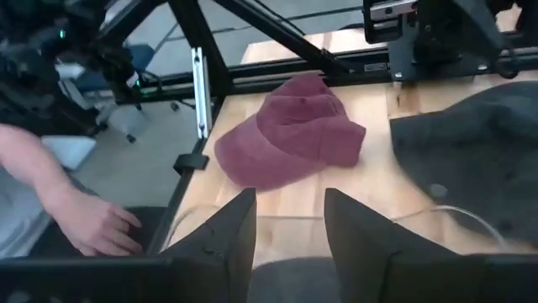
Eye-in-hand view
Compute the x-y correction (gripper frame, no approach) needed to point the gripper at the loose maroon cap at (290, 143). 0.022 meters right, 0.061 meters down.
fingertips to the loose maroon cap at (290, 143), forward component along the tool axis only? 0.250 meters forward.
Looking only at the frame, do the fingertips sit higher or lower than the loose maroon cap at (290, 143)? Lower.
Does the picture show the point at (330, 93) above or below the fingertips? Above.
